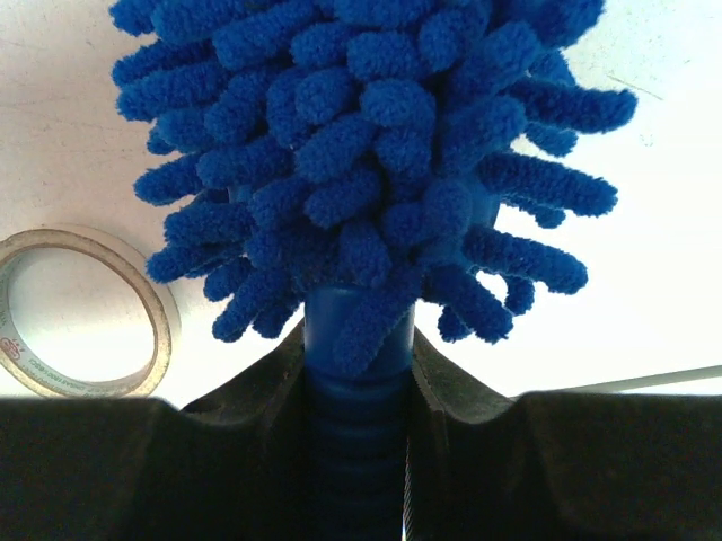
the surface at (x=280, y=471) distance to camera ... 7.7 cm
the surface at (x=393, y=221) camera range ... 8.0 cm
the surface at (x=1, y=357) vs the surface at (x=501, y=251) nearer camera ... the surface at (x=501, y=251)
